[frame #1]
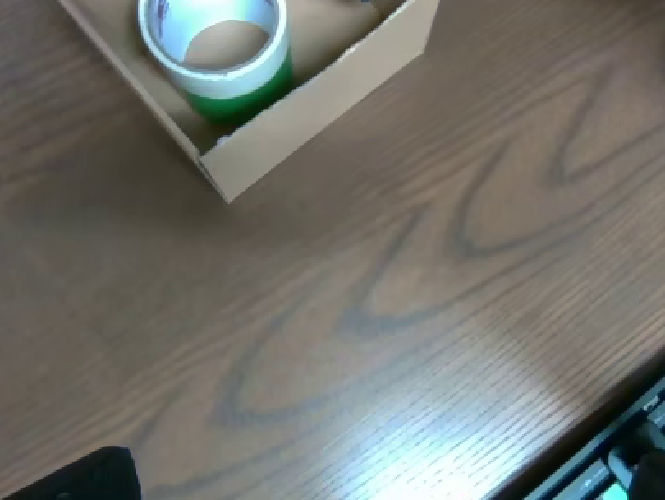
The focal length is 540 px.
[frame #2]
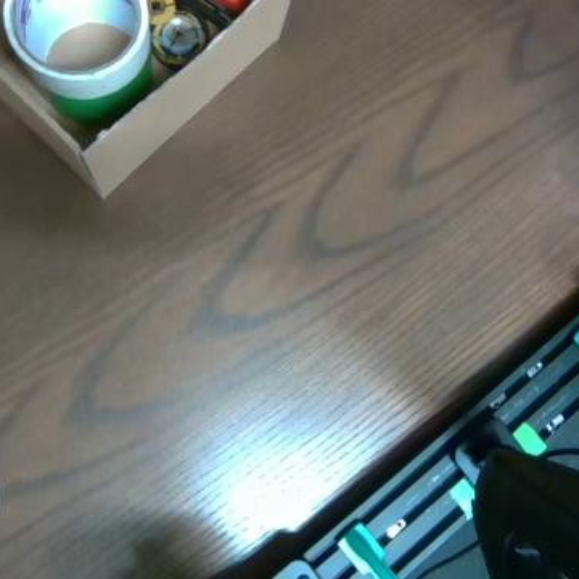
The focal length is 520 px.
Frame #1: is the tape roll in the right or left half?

left

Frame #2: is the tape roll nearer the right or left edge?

left

